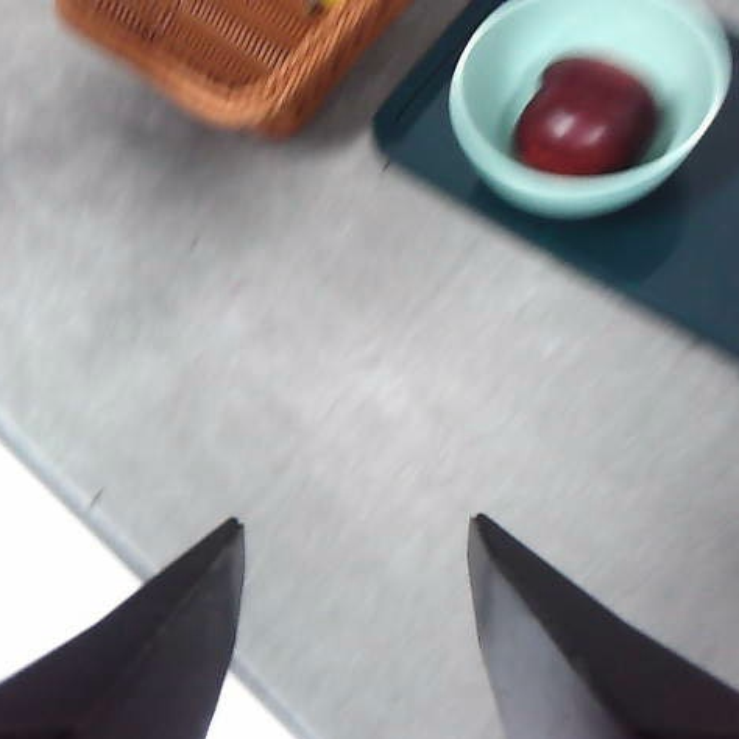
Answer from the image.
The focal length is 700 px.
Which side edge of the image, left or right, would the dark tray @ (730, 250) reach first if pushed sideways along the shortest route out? right
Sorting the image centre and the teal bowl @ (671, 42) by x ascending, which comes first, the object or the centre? the centre
